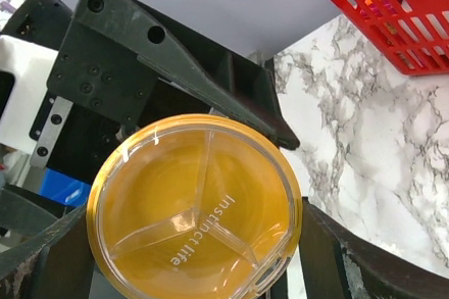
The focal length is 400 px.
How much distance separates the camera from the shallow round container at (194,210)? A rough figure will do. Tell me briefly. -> The estimated depth of the shallow round container at (194,210) from the camera is 0.14 meters.
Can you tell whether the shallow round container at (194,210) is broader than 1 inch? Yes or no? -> yes
